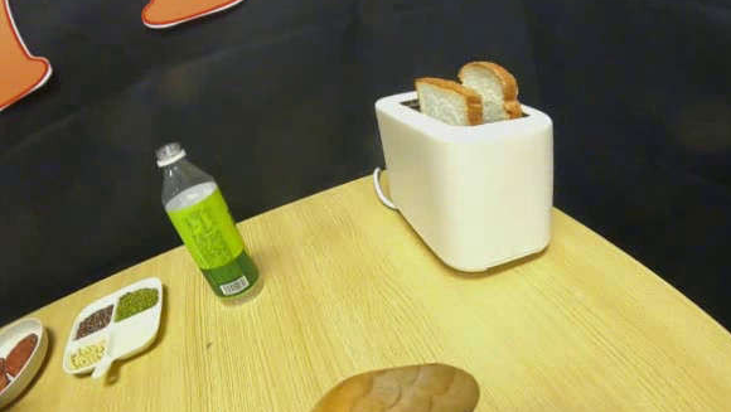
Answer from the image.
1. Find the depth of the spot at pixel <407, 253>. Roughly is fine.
About 44 centimetres
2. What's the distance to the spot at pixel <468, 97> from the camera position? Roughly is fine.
About 32 centimetres
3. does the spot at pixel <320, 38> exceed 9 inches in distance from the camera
Yes
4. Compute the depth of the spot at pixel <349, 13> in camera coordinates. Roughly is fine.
About 57 centimetres
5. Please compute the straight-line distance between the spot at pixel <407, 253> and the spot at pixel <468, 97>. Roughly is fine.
About 21 centimetres
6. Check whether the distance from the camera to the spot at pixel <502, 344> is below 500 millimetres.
Yes
